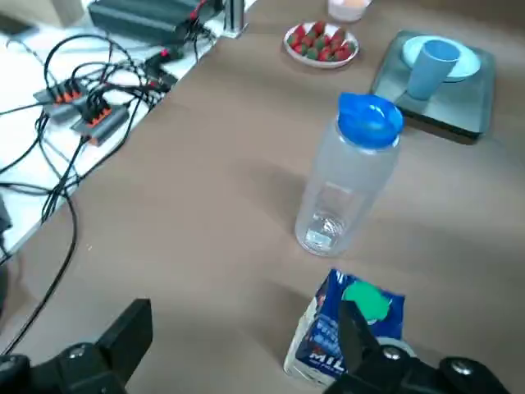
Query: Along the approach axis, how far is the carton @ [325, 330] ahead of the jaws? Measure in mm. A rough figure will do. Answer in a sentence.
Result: In the gripper's forward direction, the gap from the tips to the carton @ [325, 330] measures 94 mm.
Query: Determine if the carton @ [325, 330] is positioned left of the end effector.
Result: no
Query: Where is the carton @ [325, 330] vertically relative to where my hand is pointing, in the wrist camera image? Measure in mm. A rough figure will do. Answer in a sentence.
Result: In the gripper frame, the vertical correction needed to align with the carton @ [325, 330] is 66 mm down.
